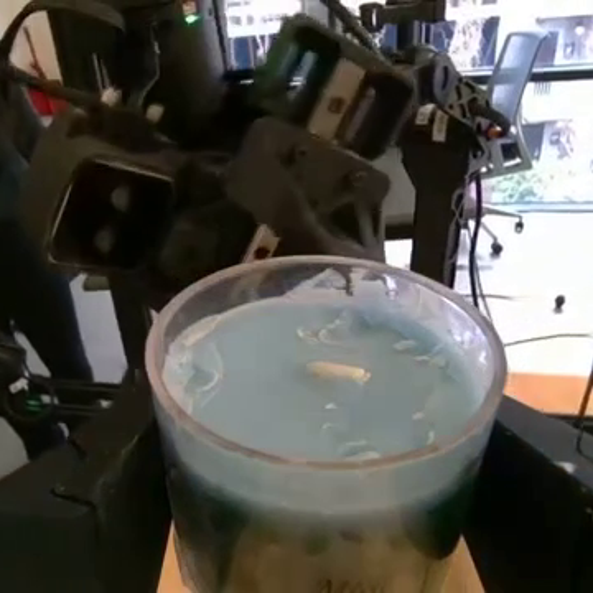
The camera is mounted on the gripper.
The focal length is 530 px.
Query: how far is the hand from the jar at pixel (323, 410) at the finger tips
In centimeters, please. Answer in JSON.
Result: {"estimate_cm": 3.3}
